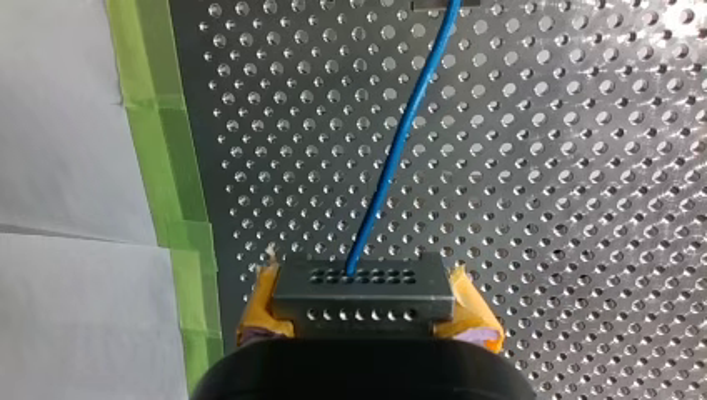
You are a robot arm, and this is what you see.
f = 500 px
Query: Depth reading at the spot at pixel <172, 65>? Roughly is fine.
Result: 0.37 m
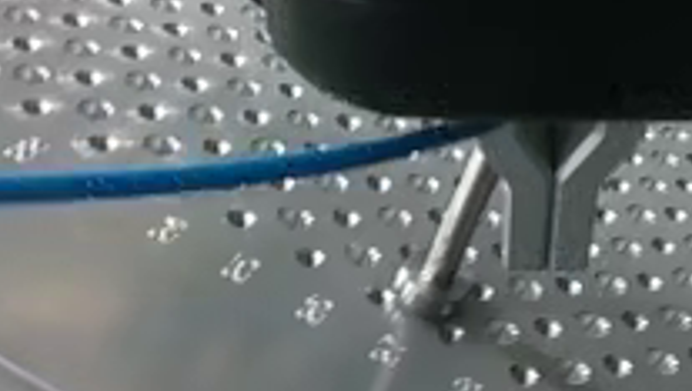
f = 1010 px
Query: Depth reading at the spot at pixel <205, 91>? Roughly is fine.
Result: 0.30 m
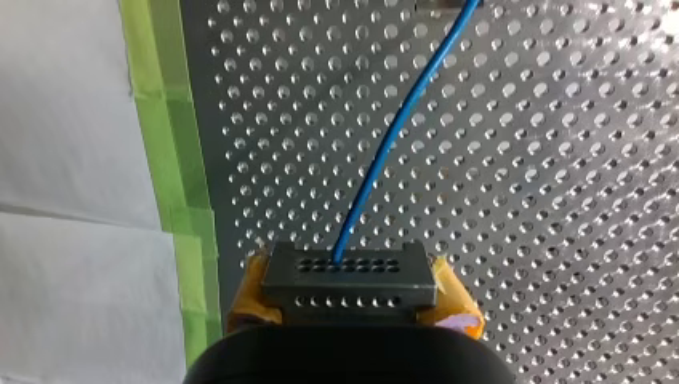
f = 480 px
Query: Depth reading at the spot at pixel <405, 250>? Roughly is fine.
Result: 0.13 m
